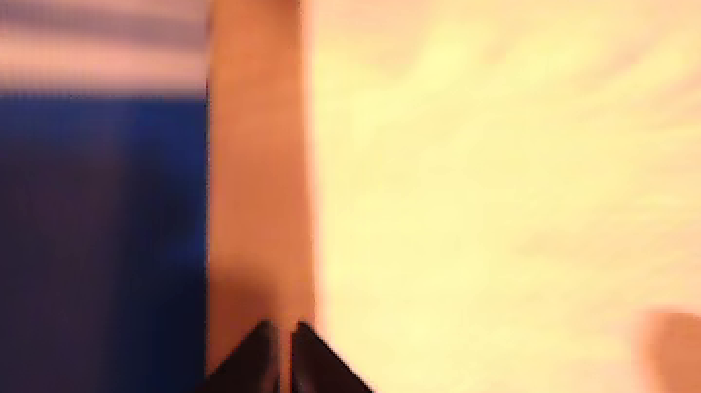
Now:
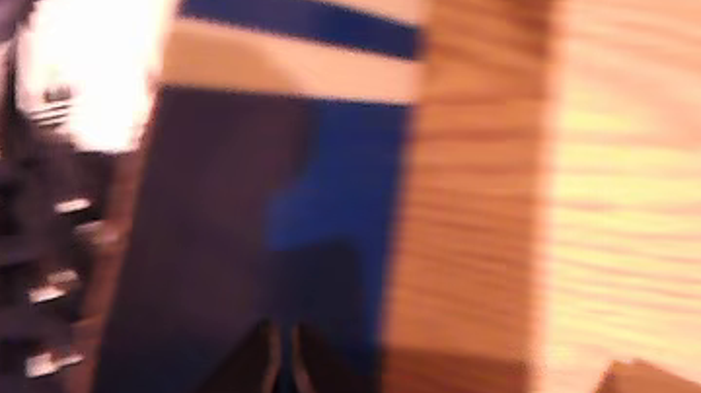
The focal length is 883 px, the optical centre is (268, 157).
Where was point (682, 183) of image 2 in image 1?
[403, 113]
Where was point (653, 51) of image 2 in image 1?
[373, 22]
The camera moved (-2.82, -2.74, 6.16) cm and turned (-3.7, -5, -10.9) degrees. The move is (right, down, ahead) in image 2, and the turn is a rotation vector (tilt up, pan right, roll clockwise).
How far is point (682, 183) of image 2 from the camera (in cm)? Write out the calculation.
Match in image 1: (403, 113)
Lens distortion: small
With the camera's turn undone = (403, 113) rotated by (3.7, 5, 10.9) degrees = (495, 89)
Shift in x = 495 - 682 = -187 px
Pixels from centre = 495 - 268 = 227 px
Depth = (focal length · move right - pixels from centre · move ahead) / shift = (883 · (-2.82) - 227 · 6.16) / (-187) = (-2490.06 - 1398.32) / (-187) = -3888.38 / (-187) = 20.8 cm
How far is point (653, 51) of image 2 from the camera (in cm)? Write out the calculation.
Match in image 1: (373, 22)
Lens distortion: small
With the camera's turn undone = (373, 22) rotated by (3.7, 5, 10.9) degrees = (483, -9)
Shift in x = 483 - 653 = -170 px
Pixels from centre = 483 - 268 = 215 px
Depth = (focal length · move right - pixels from centre · move ahead) / shift = (883 · (-2.82) - 215 · 6.16) / (-170) = (-2490.06 - 1324.4) / (-170) = -3814.46 / (-170) = 22.4 cm
